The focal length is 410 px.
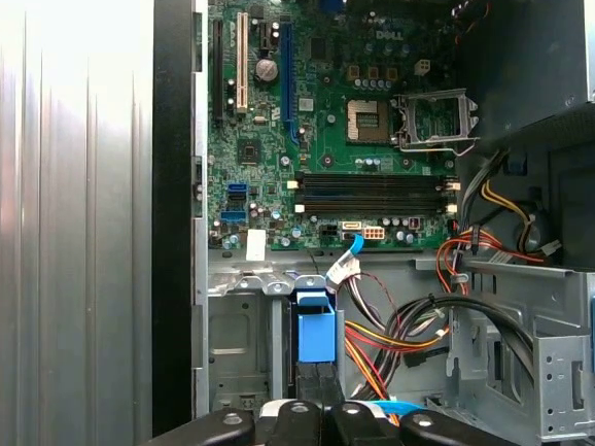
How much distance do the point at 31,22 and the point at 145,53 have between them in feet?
0.339

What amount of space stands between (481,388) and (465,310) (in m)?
0.073

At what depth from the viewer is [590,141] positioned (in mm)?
365

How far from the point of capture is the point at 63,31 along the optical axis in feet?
1.188

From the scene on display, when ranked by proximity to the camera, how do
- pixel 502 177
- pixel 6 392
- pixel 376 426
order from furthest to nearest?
pixel 502 177 > pixel 6 392 > pixel 376 426

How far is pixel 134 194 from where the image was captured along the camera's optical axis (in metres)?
0.367

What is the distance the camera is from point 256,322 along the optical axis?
377mm

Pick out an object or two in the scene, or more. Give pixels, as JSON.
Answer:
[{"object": "cables", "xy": [386, 344]}]

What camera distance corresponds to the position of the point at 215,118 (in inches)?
14.17

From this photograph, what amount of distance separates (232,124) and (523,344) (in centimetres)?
28.9

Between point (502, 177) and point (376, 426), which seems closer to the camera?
point (376, 426)

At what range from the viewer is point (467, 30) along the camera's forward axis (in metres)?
0.386

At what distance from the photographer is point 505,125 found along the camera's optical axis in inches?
13.21

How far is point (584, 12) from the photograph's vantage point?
25.9 centimetres

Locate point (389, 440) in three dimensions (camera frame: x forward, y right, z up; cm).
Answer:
(9.5, 2.2, -5.1)

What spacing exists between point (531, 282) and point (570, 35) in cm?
16.8

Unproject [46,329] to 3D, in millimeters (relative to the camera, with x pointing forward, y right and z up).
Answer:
(352, -222, -94)

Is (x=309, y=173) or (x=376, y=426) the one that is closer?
(x=376, y=426)
